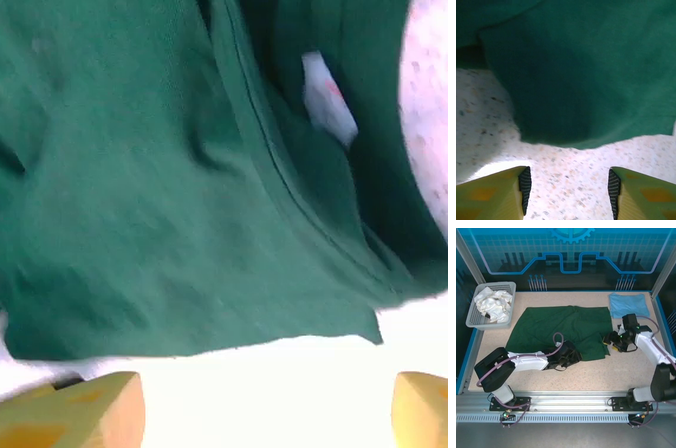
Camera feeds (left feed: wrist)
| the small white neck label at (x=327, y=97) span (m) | 0.03 |
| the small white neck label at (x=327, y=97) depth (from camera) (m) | 0.16 |
